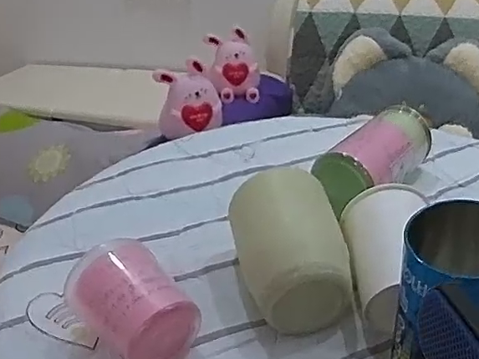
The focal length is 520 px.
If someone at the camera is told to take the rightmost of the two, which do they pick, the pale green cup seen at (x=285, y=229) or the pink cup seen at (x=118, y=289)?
the pale green cup

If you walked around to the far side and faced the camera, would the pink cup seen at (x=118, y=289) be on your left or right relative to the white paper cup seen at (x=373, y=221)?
right

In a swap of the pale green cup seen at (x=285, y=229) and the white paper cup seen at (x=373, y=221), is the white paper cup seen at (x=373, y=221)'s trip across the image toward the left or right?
left

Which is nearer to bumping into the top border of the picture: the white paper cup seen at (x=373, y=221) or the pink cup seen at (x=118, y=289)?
the white paper cup

